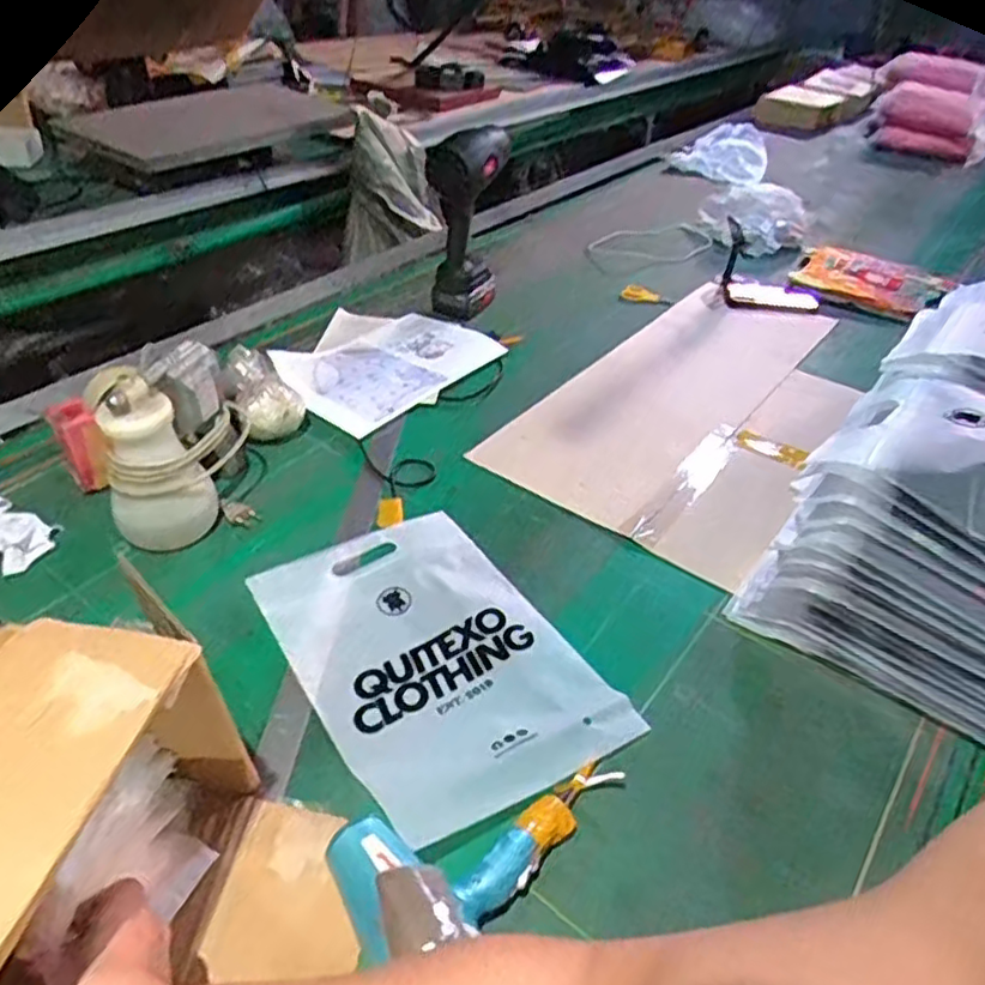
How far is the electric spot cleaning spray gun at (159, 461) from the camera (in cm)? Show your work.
Edges: (136, 369), (136, 548)
True size ≈ 19.9 cm
Apparent size = 548 − 369 = 179 px
Focal length ≈ 750 px
Depth = focal length × true size / apparent size = 750 × 19.9 / 179 = 83.4 cm
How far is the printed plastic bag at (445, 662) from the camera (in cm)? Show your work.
Edges: (372, 531), (520, 802)
True size ≈ 30.2 cm
Apparent size = √((520 − 372)² + (802 − 531)²) = 309 px
Depth = focal length × true size / apparent size = 750 × 30.2 / 309 = 73.3 cm
